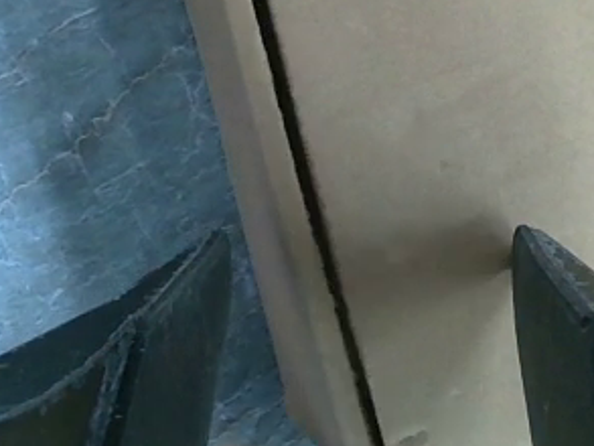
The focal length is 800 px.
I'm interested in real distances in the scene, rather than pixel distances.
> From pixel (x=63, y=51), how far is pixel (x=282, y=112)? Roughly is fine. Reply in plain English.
Estimated: 7 cm.
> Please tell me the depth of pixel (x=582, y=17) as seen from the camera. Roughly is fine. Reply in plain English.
It's roughly 15 cm from the lens.
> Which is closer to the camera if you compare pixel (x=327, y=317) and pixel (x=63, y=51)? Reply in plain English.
Pixel (x=327, y=317).
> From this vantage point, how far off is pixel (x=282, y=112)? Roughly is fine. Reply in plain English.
Looks like 14 cm.
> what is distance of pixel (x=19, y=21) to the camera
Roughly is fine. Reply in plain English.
Pixel (x=19, y=21) sits about 19 cm away.
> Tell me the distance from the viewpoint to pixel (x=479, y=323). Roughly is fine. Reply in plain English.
15 cm, roughly.
